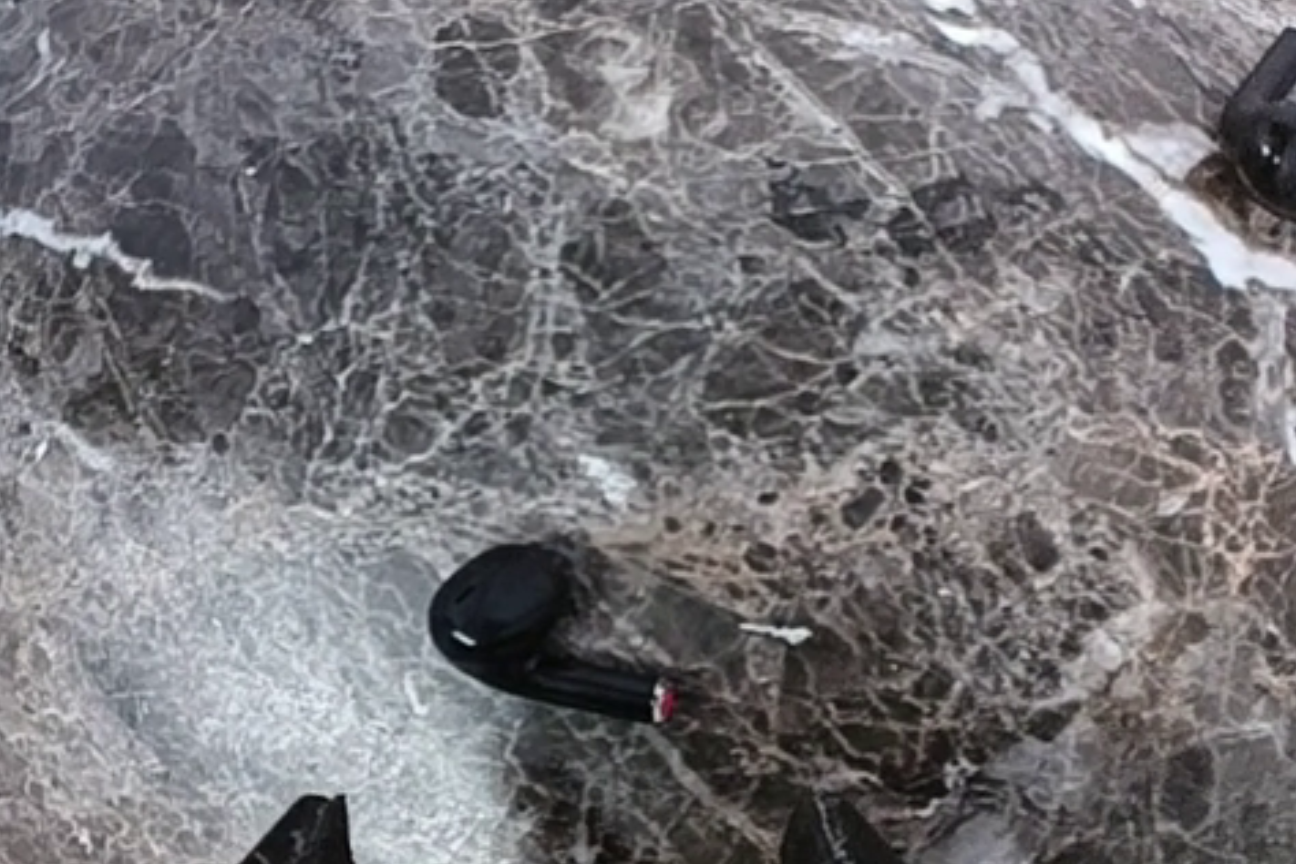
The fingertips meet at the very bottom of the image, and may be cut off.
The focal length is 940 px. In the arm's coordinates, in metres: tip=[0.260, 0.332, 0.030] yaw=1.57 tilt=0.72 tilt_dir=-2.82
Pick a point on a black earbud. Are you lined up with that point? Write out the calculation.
Black earbud: pixel (1286, 154)
Where the gripper would land if lowered vertically: (610, 804)
Offset right in the picture ≈ 0.093 m
Offset up in the picture ≈ 0.077 m
Picture right, in the arm's axes = (cos(yaw), sin(yaw)) = (cos(1.57), sin(1.57)) = (0.001, 1.000)
Picture up, in the arm's axes = (-sin(yaw), cos(yaw)) = (-1.000, 0.001)
Move = offset right · picture right + offset up · picture up = 0.093 · (0.001, 1.000) + 0.077 · (-1.000, 0.001) = (-0.077, 0.093) m
Target = tip + move = (0.260, 0.332) + (-0.077, 0.093) = (0.183, 0.425) m
Length of the move = √((-0.077)² + 0.093²) = 0.121 m
Lined up (within 0.02 m)? 0.121 ≥ 0.02, so no
